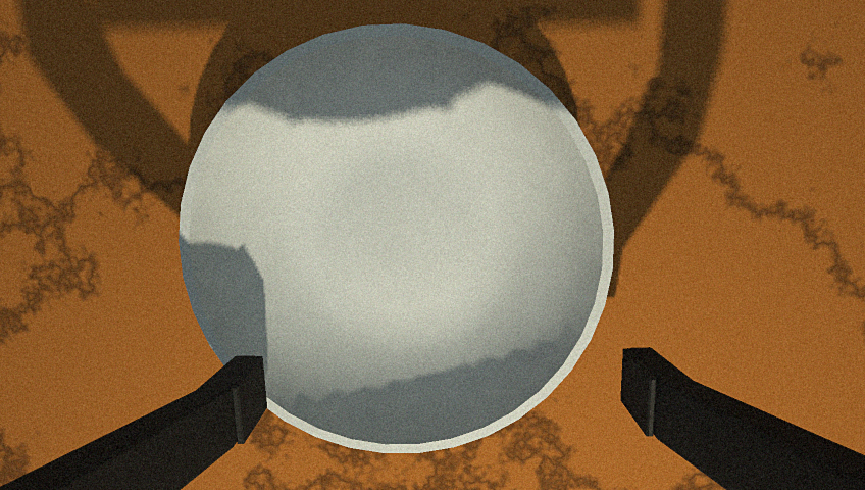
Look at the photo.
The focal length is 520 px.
### From the fingertips, how would one move along the gripper's axes to arrive at the bowl at (397,237), in inches?
left: 0.6, up: 1.4 and forward: 1.2

### Robot, how far forward along the tool axis is point (526,172) from your fingertips, in inches? Digits only.
0.8

### On the wrist camera, does the arm need to shift up or down to be pointed dead at point (363,90)?
up

